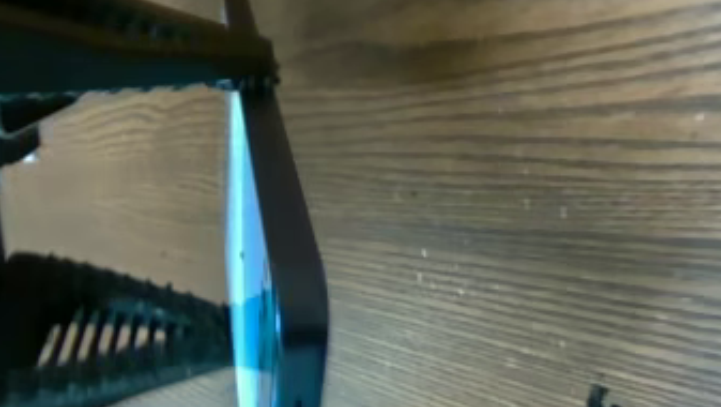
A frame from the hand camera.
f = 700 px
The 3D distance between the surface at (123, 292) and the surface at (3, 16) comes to 96mm.
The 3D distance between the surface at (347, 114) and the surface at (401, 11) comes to 50mm.
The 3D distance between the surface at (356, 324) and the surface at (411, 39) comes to 127mm.
